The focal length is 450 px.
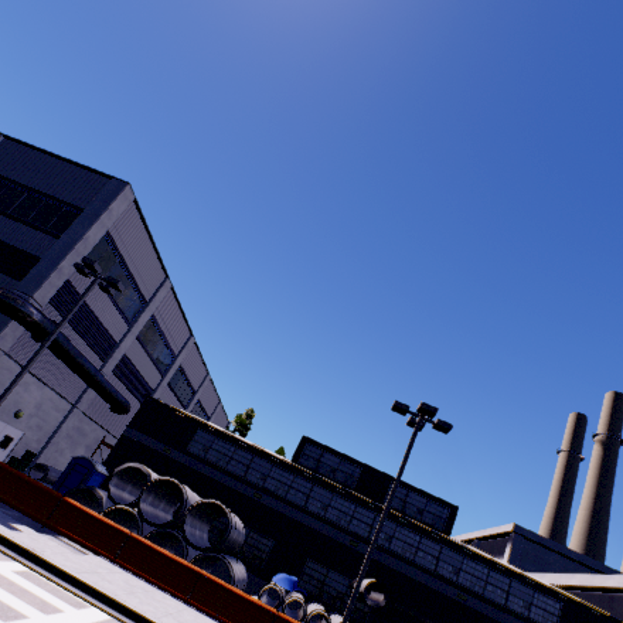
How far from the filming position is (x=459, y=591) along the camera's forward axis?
22.6m

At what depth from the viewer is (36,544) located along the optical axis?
11910 millimetres

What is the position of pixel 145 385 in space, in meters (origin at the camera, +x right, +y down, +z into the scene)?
(-12.36, 5.68, 32.80)

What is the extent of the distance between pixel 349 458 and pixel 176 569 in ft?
51.7

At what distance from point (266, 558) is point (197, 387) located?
881 inches

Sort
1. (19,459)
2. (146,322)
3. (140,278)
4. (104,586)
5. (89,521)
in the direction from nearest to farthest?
(104,586)
(89,521)
(19,459)
(140,278)
(146,322)

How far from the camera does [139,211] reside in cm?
2513

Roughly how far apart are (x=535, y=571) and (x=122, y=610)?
44.5 meters

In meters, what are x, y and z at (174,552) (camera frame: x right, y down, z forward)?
(-7.42, 13.15, 22.95)

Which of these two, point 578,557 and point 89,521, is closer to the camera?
point 89,521

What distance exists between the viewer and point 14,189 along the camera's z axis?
2347 cm

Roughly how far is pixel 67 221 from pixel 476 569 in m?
27.8

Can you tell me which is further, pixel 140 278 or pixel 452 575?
pixel 140 278

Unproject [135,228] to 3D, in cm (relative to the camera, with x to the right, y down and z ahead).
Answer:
(-978, -438, 2551)

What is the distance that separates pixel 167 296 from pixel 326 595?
2126cm

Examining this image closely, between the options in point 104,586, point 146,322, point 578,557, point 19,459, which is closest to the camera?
point 104,586

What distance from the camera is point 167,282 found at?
30.4 metres

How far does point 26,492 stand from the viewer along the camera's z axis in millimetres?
16204

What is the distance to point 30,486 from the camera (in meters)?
16.3

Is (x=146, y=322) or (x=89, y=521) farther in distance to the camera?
(x=146, y=322)

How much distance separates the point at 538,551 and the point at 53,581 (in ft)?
152

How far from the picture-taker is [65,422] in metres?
25.0

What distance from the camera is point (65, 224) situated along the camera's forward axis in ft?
73.5
